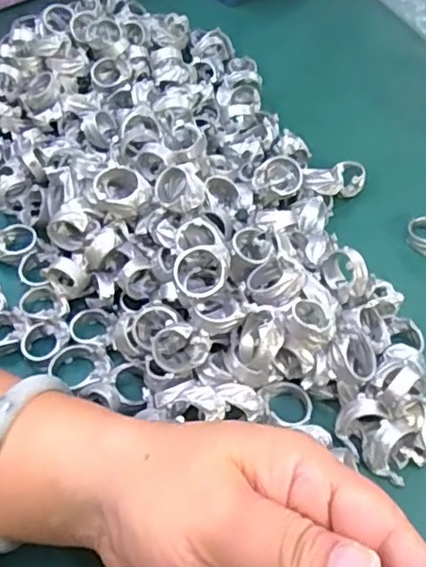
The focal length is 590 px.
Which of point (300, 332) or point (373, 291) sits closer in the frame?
point (300, 332)

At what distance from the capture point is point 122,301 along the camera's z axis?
0.345 metres

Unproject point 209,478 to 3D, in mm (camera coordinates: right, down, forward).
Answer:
(-1, 63, 200)

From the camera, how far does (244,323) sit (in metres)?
0.309

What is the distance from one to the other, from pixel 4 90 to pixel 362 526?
14.47 inches

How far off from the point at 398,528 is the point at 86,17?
39.4 centimetres

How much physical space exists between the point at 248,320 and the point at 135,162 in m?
0.117

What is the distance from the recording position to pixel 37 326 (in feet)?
1.093

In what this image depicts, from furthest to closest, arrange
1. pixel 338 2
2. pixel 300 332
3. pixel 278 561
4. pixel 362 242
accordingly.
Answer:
pixel 338 2 → pixel 362 242 → pixel 300 332 → pixel 278 561

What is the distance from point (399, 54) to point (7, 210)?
14.31 inches

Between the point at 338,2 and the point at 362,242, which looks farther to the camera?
the point at 338,2

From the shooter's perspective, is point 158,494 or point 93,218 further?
point 93,218

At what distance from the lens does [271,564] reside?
0.188m

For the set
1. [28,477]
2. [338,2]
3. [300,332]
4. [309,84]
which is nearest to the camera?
[28,477]

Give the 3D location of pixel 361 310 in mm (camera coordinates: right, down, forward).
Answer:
(79, 14, 314)

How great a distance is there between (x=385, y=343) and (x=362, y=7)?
0.386 m

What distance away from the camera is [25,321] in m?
0.337

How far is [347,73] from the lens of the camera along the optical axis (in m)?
0.496

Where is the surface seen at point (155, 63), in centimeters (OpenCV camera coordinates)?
(-4.4, -16.5, 43.1)

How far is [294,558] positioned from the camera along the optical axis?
18.8cm

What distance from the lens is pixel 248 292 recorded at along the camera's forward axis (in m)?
0.307

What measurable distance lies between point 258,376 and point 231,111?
0.202m

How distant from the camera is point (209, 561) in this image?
192 millimetres
